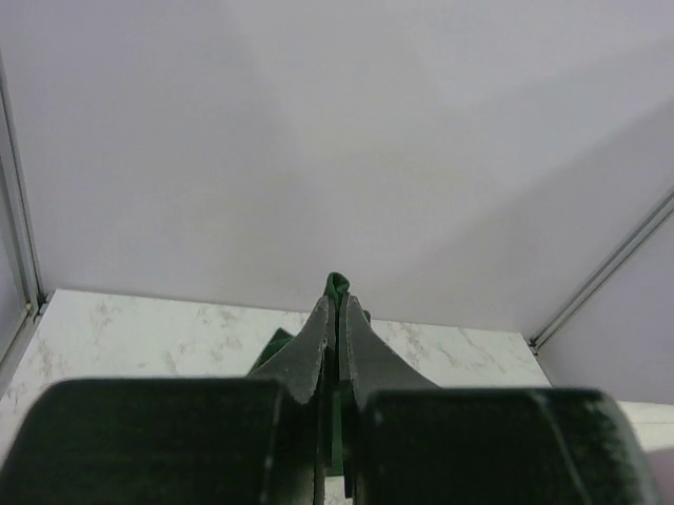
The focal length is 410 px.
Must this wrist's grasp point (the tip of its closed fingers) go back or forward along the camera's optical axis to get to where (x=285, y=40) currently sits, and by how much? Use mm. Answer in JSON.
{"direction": "forward", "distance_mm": 402}

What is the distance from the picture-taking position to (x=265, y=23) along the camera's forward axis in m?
0.534

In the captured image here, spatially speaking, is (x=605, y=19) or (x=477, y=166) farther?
(x=477, y=166)

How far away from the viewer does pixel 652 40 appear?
0.628m

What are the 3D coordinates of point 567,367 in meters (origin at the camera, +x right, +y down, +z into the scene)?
(0.576, 0.292, 1.051)

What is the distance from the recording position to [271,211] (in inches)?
29.08

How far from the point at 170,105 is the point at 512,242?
705 mm

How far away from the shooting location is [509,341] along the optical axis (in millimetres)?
1086

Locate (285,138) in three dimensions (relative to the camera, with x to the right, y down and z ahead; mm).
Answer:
(-90, -183, 649)

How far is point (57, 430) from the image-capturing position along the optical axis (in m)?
0.032

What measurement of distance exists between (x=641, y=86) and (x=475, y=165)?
0.292 meters

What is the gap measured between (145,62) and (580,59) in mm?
639

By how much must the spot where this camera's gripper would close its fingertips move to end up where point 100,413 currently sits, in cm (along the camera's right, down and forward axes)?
(-1.8, -0.6, -11.7)

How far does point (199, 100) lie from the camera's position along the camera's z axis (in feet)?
1.933

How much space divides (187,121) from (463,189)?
0.489m

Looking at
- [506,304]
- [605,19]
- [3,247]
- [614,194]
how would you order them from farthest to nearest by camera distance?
[506,304] > [614,194] > [3,247] > [605,19]

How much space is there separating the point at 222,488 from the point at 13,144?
0.754 metres

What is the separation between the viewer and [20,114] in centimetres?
56.7

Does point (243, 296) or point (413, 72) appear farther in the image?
point (243, 296)

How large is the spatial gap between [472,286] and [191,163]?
663 mm

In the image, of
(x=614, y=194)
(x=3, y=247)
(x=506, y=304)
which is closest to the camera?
(x=3, y=247)

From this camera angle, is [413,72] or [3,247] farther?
[3,247]

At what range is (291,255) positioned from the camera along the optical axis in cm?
81.5

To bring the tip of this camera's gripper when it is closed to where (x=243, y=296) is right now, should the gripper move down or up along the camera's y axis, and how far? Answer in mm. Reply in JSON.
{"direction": "down", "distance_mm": 70}

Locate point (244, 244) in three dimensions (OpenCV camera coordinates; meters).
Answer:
(-0.186, -0.018, 0.781)

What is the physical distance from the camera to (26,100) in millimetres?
555

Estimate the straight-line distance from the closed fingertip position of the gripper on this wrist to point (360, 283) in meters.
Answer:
0.753
